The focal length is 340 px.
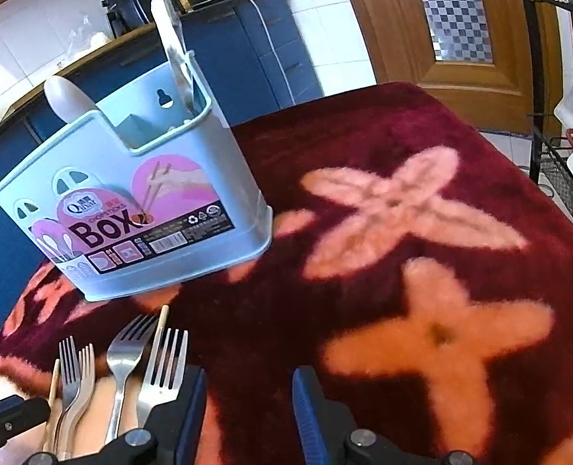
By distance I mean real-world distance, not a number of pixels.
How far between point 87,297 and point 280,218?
190mm

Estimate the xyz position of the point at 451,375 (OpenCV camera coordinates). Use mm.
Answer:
(71, 56, 118)

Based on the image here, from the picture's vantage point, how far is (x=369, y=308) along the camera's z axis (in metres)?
0.160

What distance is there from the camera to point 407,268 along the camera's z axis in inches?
6.88

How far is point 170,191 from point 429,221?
0.537 ft

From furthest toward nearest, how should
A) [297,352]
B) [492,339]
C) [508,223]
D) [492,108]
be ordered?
[492,108]
[508,223]
[297,352]
[492,339]

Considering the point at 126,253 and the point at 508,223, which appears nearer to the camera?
the point at 508,223

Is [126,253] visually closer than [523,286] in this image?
No

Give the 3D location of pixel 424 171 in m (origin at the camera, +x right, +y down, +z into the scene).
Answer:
(0.109, -0.051, 0.246)

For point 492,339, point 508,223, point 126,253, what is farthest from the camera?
point 126,253

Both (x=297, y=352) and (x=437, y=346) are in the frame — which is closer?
(x=437, y=346)

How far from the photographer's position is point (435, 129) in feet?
0.957

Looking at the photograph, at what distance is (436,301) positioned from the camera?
0.487ft

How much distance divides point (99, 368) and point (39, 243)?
0.399ft

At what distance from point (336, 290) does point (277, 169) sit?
0.171m

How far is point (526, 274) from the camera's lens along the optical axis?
0.141 metres

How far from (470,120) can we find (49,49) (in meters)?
1.741

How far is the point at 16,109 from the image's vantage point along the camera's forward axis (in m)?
0.507

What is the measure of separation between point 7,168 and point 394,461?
2.649 ft

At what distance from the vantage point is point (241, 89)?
111.5cm

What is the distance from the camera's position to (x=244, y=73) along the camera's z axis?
111.5 cm

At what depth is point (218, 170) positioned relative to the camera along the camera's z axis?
0.644ft

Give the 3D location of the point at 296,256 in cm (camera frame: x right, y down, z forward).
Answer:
(0.6, 1.6, 21.5)
